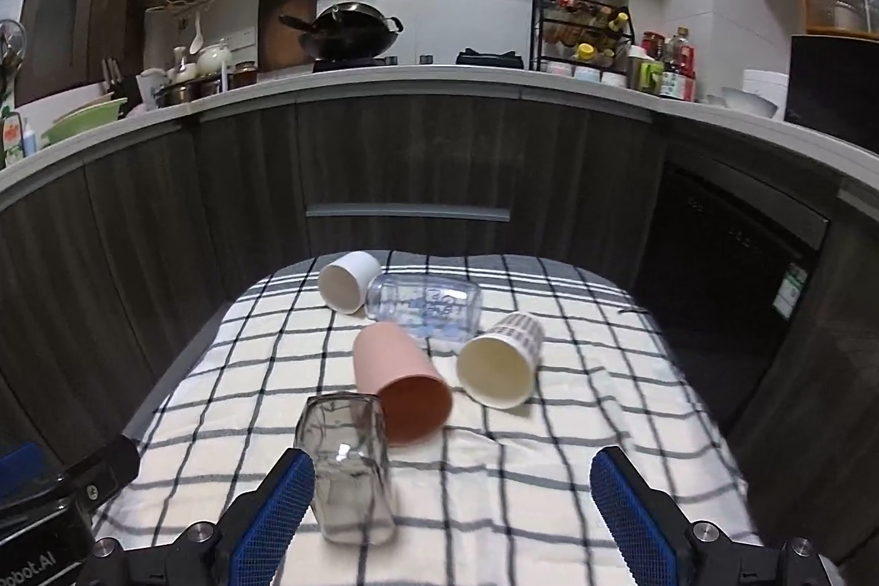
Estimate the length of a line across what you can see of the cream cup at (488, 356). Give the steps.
Actual size ~ 7.3 cm
Endpoints: (458, 350), (537, 367)
Apparent size = sqrt((537 - 458)**2 + (367 - 350)**2) = 81 px
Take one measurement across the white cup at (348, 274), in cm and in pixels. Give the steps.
Actual size ~ 8.3 cm
Endpoints: (331, 308), (360, 251)
Apparent size = sqrt((360 - 331)**2 + (308 - 251)**2) = 64 px
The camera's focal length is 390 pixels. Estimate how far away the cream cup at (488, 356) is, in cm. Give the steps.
Distance from the camera = focal length * actual size / apparent size = 390 * 7.3 / 81 = 35.1 cm
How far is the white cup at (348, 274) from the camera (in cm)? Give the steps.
Distance from the camera = focal length * actual size / apparent size = 390 * 8.3 / 64 = 50.6 cm
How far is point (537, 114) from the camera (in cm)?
84.2
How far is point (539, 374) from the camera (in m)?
0.403
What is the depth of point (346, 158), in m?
0.943
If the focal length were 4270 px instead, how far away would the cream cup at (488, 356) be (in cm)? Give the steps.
Distance from the camera = focal length * actual size / apparent size = 4270 * 7.3 / 81 = 384.8 cm
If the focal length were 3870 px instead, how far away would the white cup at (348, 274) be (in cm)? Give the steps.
Distance from the camera = focal length * actual size / apparent size = 3870 * 8.3 / 64 = 501.9 cm
